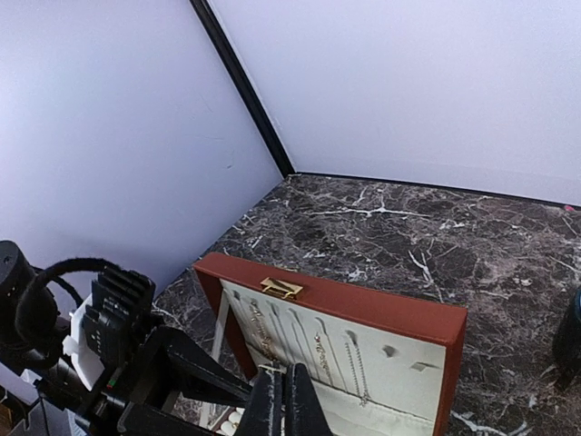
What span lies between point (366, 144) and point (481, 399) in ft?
1.772

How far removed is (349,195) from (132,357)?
57.0 centimetres

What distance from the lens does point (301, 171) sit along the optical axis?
897 mm

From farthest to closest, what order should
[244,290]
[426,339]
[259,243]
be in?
[259,243] → [244,290] → [426,339]

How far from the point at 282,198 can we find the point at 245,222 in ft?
0.366

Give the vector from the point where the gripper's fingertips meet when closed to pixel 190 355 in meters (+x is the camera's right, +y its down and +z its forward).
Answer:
(-0.060, 0.037, 0.091)

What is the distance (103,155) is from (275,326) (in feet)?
1.863

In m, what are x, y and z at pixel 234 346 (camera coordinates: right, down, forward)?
(-0.052, 0.140, 0.320)

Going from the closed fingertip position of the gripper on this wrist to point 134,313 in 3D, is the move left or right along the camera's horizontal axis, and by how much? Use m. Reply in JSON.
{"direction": "left", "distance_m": 0.067}

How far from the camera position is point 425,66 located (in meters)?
0.440

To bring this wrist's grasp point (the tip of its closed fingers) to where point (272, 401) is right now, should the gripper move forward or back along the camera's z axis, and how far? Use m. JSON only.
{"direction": "back", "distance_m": 0.023}

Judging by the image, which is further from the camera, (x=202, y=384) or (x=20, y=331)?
(x=202, y=384)

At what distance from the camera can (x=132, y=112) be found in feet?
2.061

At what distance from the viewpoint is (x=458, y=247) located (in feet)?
1.395

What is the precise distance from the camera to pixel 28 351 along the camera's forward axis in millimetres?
163

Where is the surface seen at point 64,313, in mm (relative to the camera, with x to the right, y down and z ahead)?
(-508, 221, 579)

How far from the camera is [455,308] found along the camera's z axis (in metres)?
0.142

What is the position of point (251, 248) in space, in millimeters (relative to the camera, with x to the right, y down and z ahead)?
(-65, 64, 670)

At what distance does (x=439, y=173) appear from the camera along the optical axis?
1.840ft

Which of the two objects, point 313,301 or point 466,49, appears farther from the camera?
point 466,49

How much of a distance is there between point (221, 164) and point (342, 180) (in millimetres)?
317

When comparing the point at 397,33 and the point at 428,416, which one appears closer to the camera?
the point at 428,416

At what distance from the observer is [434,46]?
404mm

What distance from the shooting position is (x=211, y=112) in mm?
757

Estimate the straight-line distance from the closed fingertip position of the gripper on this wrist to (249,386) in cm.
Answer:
10.6

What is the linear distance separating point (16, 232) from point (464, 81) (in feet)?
2.940

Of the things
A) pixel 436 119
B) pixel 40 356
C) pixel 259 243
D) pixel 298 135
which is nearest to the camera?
pixel 40 356
